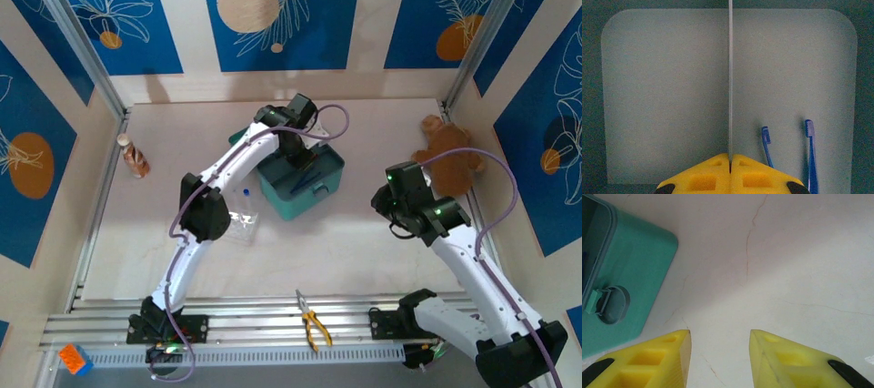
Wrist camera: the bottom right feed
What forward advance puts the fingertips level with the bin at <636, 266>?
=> It's 16 centimeters.
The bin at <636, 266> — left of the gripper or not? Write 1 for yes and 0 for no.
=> 1
